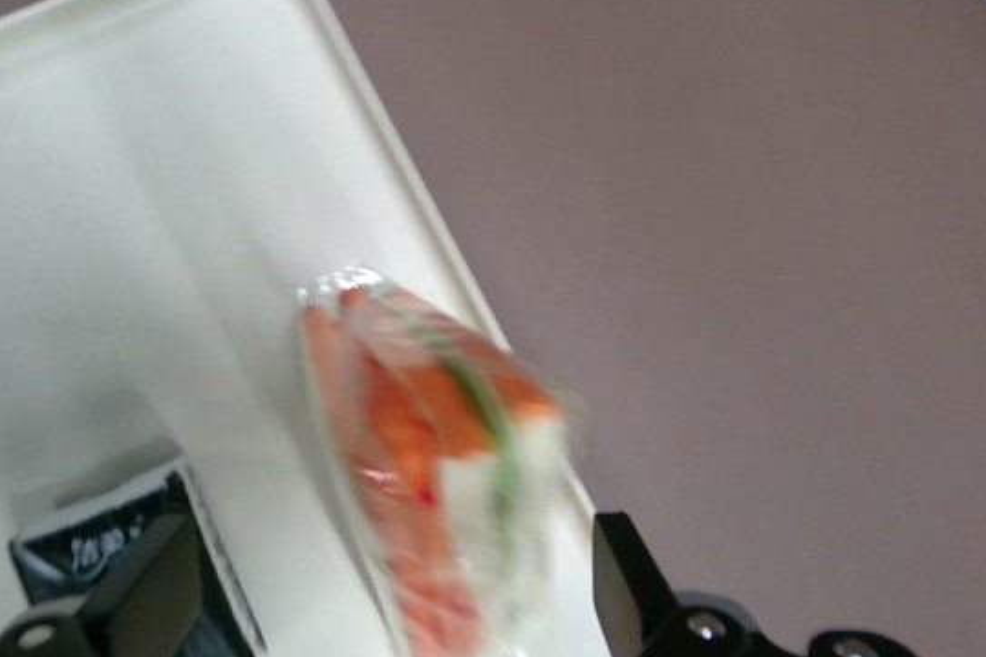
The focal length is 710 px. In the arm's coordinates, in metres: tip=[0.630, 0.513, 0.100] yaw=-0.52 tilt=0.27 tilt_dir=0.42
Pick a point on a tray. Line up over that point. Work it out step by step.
Tray: at (105, 178)
Spot straight below the gripper: (395, 508)
Offset right in the picture ≈ -0.096 m
Offset up in the picture ≈ 0.102 m
Picture right, in the arm's axes = (cos(yaw), sin(yaw)) = (cos(-0.52), sin(-0.52)) = (0.868, -0.497)
Picture up, in the arm's axes = (-sin(yaw), cos(yaw)) = (0.497, 0.868)
Move = offset right × picture right + offset up × picture up = -0.096 × (0.868, -0.497) + 0.102 × (0.497, 0.868) = (-0.033, 0.136) m
Goal = tip + move = (0.630, 0.513) + (-0.033, 0.136) = (0.597, 0.649) m
Length of the move = √((-0.033)² + 0.136²) = 0.140 m
Already lined up (within 0.02 m)? 0.140 ≥ 0.02, so no
